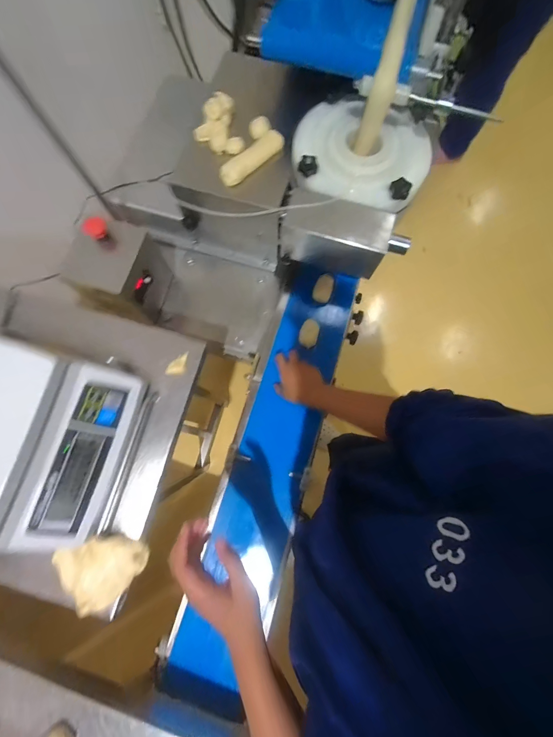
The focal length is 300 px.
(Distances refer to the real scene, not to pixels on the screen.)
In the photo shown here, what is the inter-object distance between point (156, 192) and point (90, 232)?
0.709 ft

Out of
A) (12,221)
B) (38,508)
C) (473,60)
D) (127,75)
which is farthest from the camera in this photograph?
(127,75)

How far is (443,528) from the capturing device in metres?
0.218

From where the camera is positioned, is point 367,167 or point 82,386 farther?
point 367,167

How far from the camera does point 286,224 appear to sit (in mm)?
604

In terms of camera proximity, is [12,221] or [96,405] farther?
[12,221]

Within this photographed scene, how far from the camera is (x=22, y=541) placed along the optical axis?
38.0 cm

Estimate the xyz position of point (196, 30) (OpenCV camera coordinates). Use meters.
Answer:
(-0.340, -1.442, 1.293)

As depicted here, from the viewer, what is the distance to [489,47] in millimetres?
1018

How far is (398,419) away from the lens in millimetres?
427

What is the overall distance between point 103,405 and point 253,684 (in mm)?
374

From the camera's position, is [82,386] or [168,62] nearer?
[82,386]

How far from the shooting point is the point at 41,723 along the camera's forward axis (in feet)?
1.578

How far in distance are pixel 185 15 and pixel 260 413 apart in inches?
66.82

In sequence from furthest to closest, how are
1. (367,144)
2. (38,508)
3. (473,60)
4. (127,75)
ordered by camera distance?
(127,75), (473,60), (367,144), (38,508)

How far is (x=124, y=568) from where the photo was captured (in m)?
0.434

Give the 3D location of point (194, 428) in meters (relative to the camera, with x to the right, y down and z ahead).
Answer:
(-0.343, 0.252, 1.276)

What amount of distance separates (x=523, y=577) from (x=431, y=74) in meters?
0.735

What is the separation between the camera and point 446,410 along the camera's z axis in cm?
38.4

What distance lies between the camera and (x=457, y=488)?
14.97 inches

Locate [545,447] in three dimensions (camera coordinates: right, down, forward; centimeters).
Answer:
(25.8, 7.5, 29.2)

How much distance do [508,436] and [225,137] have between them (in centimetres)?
68.1

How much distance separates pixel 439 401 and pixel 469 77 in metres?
1.421
